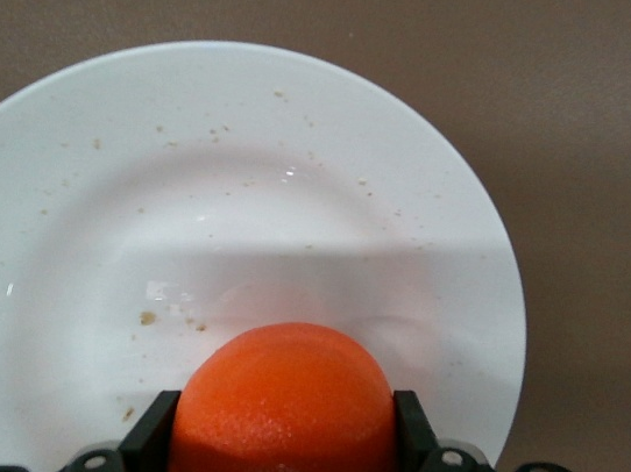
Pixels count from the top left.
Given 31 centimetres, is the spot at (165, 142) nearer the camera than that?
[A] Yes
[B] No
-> A
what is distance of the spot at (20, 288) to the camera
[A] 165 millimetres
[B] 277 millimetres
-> A
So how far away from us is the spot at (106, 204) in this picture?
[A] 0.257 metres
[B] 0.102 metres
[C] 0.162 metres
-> C
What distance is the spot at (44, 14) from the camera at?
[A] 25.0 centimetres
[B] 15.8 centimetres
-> B
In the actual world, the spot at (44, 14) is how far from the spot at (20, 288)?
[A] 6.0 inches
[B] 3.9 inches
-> B
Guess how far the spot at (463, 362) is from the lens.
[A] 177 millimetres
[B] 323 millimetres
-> A
